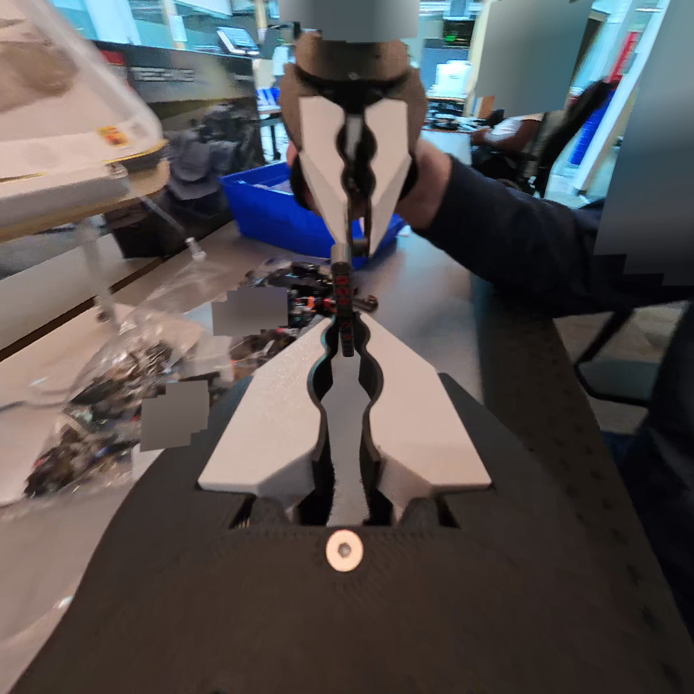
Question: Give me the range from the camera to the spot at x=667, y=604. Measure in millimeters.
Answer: The camera is 168 mm from the spot at x=667, y=604.

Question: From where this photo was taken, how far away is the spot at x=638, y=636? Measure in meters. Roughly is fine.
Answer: It's 0.16 m away.

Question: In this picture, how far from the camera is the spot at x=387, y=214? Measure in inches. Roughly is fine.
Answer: About 6 in from the camera.

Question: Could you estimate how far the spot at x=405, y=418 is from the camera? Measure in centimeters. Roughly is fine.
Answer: Roughly 8 cm from the viewpoint.

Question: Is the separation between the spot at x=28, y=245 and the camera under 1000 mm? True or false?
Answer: False.

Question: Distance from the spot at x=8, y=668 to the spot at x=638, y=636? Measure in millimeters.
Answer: 338 mm

